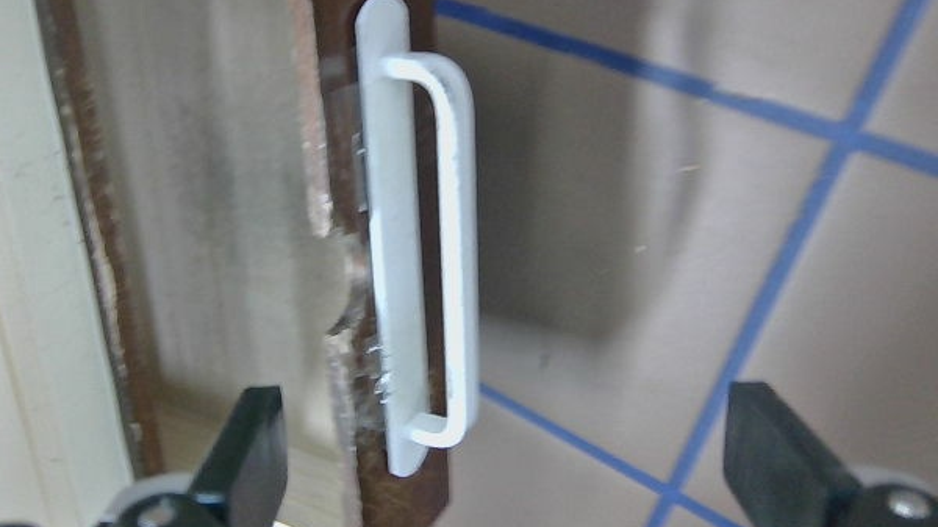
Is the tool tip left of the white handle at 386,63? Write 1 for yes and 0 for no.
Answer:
0
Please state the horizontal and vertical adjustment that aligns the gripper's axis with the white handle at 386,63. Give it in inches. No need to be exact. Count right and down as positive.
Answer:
[-1, -3]
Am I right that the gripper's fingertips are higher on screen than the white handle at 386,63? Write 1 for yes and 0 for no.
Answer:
0
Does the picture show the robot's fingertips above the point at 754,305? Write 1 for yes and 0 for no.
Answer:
0
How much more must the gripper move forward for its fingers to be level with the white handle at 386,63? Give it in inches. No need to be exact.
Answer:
4
